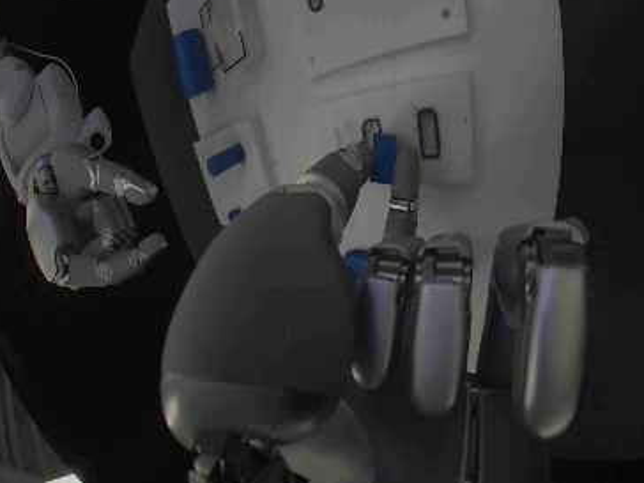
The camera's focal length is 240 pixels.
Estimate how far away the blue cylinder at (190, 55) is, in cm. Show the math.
Actual size ~ 6.0 cm
Edges: (185, 30), (199, 94)
Apparent size = sqrt((199 - 185)**2 + (94 - 30)**2) = 66 px
Distance = focal length * actual size / apparent size = 240 * 6.0 / 66 = 21.8 cm
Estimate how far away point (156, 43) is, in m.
0.29
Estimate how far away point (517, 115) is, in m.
0.10
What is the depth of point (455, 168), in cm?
12.8
